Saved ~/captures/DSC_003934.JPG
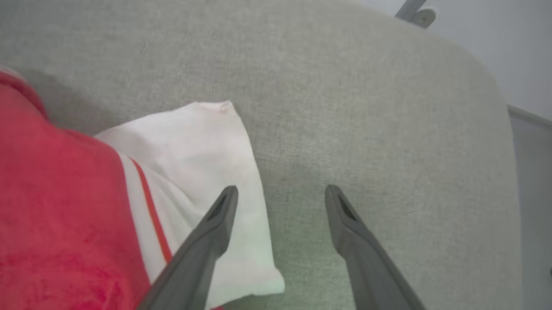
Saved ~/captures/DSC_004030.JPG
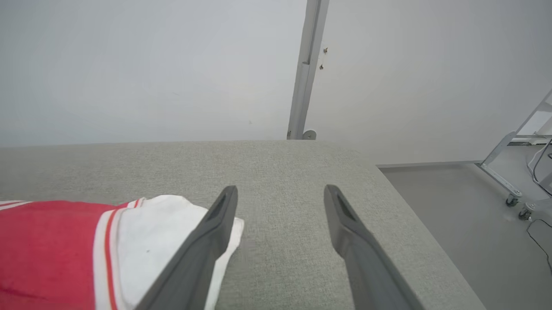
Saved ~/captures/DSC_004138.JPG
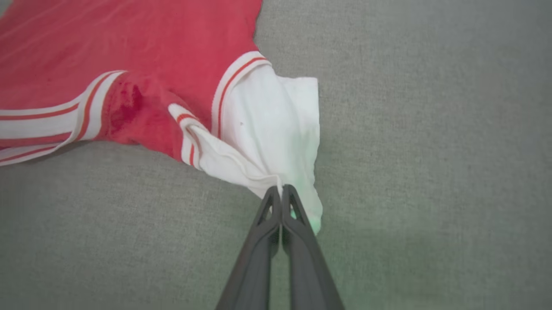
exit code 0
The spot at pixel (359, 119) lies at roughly 17.6 centimetres from the camera.
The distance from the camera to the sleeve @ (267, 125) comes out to 13.3 centimetres.
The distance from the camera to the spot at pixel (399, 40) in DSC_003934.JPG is 24.2 centimetres.
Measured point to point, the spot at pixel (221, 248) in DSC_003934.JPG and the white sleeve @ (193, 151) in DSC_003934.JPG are 8.2 centimetres apart.
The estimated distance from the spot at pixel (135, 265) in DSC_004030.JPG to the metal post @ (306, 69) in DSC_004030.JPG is 48.1 centimetres.
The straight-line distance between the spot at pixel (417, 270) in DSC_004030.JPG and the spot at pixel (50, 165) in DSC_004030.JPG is 48.2 centimetres.
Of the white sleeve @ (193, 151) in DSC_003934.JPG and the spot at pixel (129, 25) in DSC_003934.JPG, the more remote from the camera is the spot at pixel (129, 25) in DSC_003934.JPG.
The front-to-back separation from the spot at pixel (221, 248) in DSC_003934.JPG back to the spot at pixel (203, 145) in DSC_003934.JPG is 6.7 centimetres.
